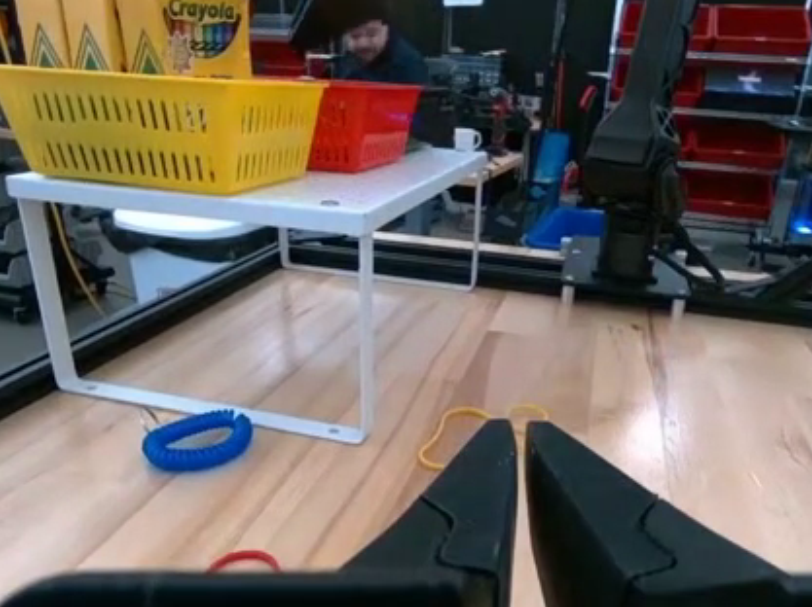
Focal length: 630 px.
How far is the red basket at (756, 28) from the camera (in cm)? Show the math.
Actual size ≈ 50.8 cm
Edges: (715, 31), (811, 31)
Size in the image = 811 - 715 = 96 px
Distance = focal length · actual size / size in the image = 630 · 50.8 / 96 = 333.4 cm
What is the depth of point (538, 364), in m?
0.49
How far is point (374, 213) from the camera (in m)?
0.33
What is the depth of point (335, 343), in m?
0.51
